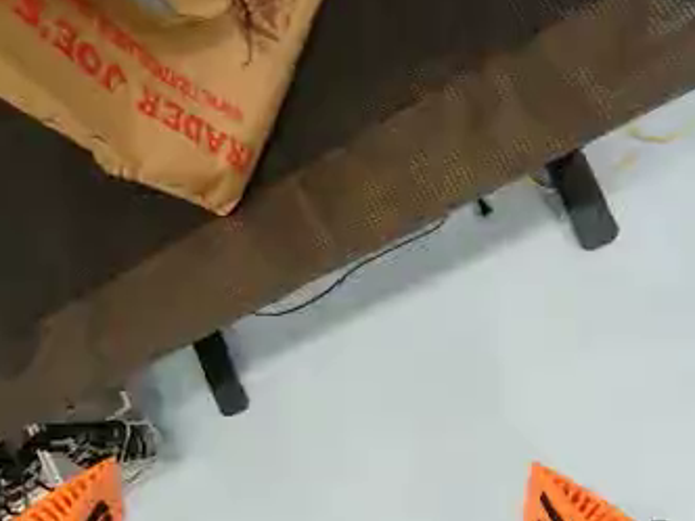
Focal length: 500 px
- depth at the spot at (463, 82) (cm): 55.3
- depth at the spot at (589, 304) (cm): 107.9
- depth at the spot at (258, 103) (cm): 53.9
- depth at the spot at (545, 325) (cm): 108.4
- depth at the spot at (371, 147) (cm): 55.8
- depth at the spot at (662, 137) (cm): 114.8
